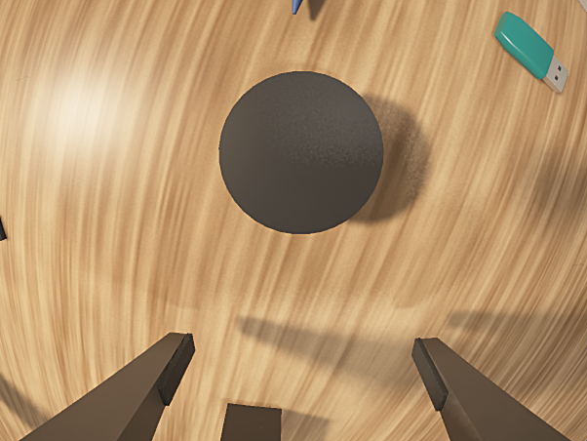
### Between the plug at (530, 51) and the cap at (300, 152), which sits closer to the tool tip?
The cap

### Tell me the sideways offset of the cube at (251, 428) relative to the end effector. Measure in centimeters.
2.5 centimeters left

### How much reach is still needed along the approach axis to get level with the cube at (251, 428), in centimeters?
0.7 centimeters

### Is the pointing axis of your fingers within 5 centimeters of the surface at (88, 349)?
Nope

### sideways and vertical correction to aim the gripper at the surface at (46, 361), in centimeters?
15.5 centimeters left / 4.7 centimeters down

